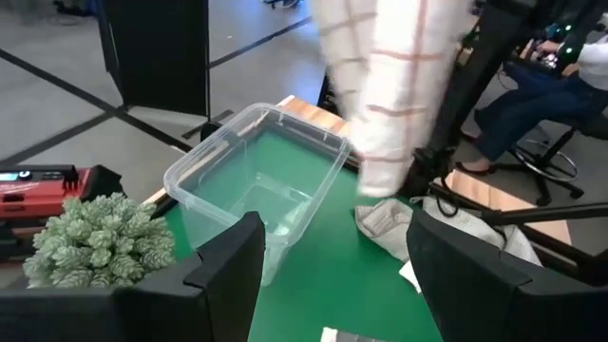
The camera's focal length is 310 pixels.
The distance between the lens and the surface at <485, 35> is 0.46 m.
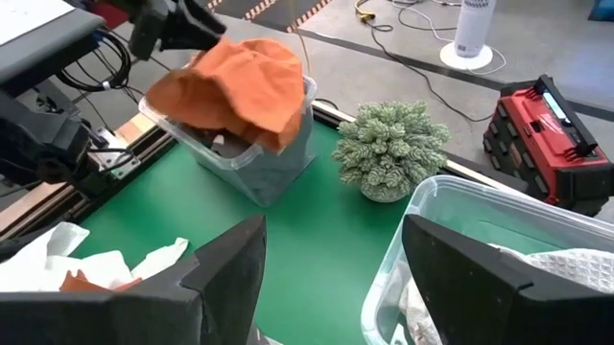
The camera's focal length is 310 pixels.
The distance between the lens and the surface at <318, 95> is 1.98 m.
